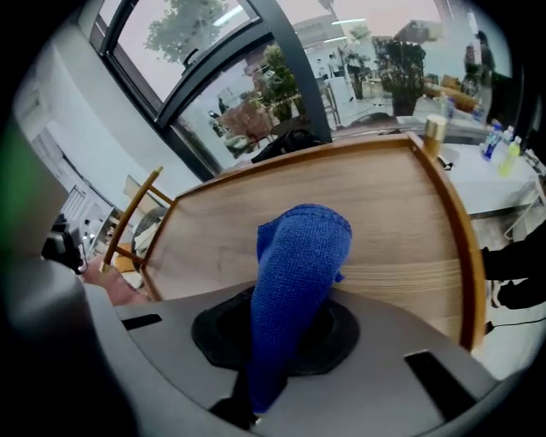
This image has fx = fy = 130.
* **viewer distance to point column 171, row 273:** 20.4 centimeters
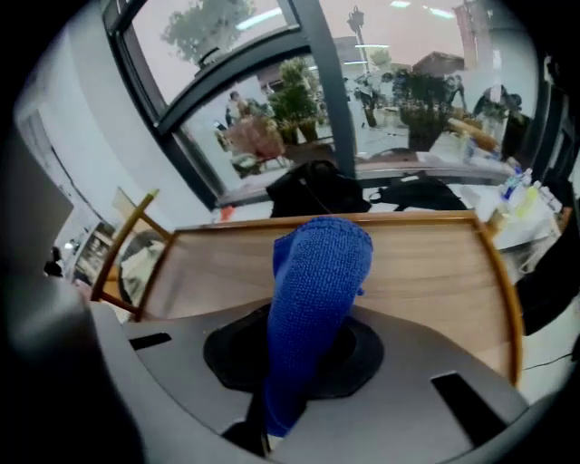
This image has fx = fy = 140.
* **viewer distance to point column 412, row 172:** 48.8 centimeters
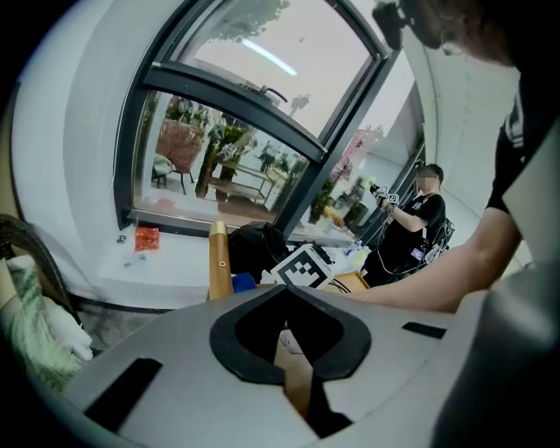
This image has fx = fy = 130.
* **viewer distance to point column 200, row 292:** 43.7 centimeters
